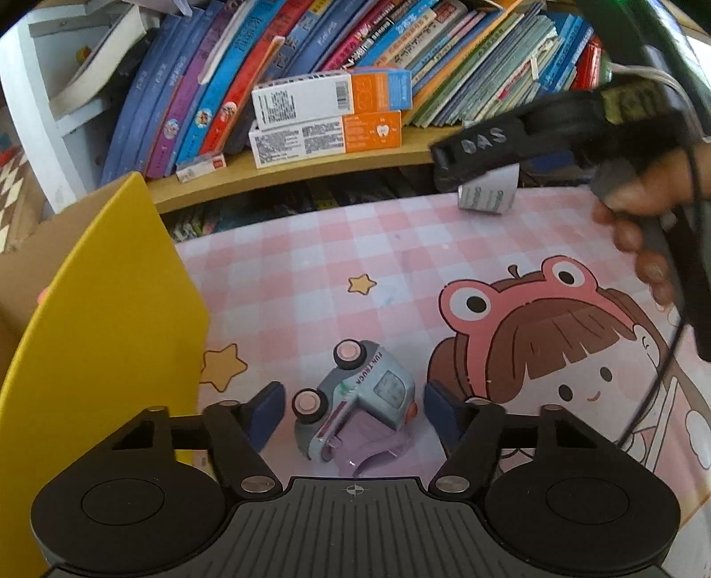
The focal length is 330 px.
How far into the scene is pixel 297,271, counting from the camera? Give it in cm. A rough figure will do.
roughly 25 centimeters
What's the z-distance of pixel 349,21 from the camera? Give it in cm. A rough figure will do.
roughly 24 centimeters
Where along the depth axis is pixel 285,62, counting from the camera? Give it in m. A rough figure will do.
roughly 0.27 meters
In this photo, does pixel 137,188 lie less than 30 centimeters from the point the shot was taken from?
yes
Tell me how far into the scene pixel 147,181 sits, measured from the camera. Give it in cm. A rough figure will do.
roughly 32 centimeters
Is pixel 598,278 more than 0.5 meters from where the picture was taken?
no
